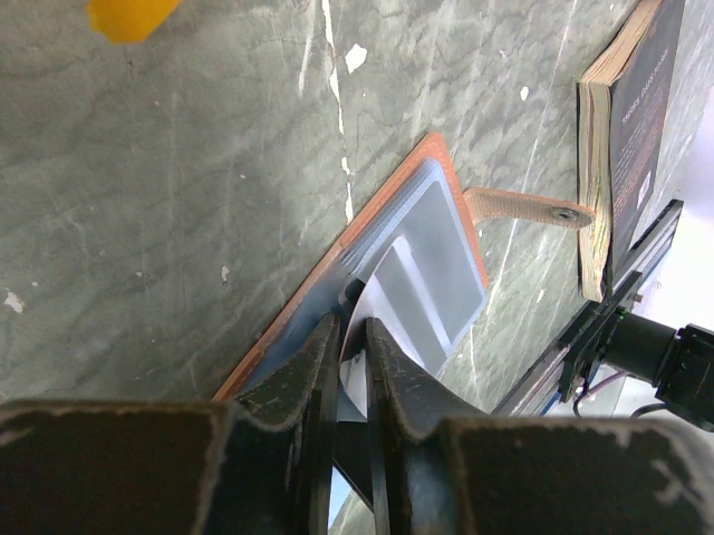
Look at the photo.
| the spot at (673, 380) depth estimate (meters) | 0.426 |
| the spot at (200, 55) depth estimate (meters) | 0.097 |
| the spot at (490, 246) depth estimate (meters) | 0.231 |
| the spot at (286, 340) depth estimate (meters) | 0.141 |
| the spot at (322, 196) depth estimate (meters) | 0.136 |
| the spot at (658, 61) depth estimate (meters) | 0.293 |
